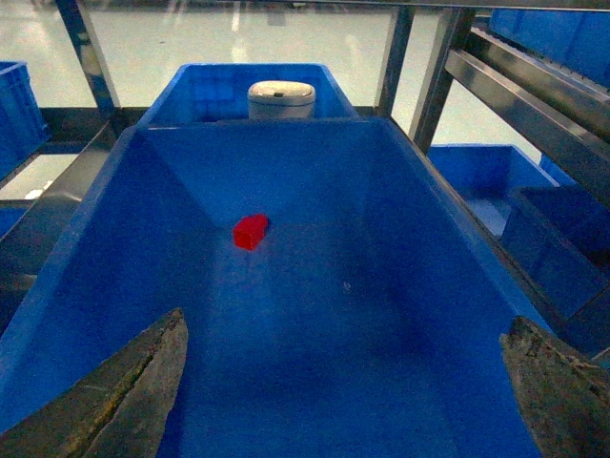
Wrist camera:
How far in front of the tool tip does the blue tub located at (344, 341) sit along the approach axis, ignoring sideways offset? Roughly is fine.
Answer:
Estimated 25 centimeters.
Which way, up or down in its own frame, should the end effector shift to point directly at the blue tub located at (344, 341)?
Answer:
The gripper should go down.
